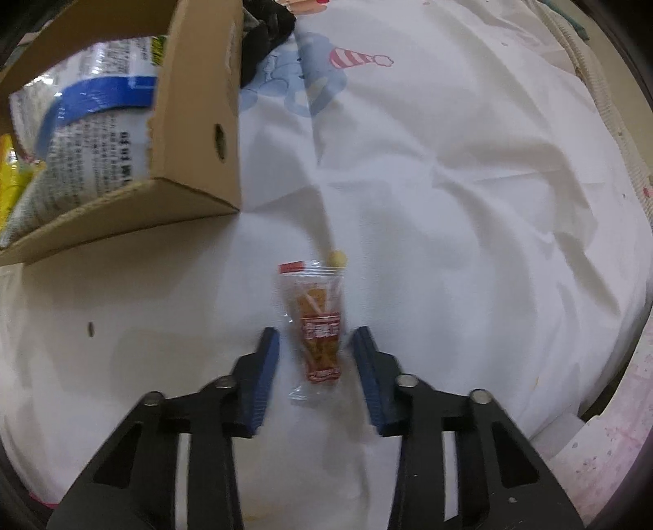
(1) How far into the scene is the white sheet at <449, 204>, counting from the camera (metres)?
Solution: About 0.13 metres from the camera.
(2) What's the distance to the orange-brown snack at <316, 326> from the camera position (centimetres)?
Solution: About 11 centimetres from the camera.
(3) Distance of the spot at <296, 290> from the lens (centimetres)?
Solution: Maybe 12 centimetres.
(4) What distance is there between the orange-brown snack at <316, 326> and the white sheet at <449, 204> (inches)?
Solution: My estimate is 4 inches.
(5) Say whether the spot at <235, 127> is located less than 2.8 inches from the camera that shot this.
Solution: No.
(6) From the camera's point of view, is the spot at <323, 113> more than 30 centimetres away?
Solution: No.
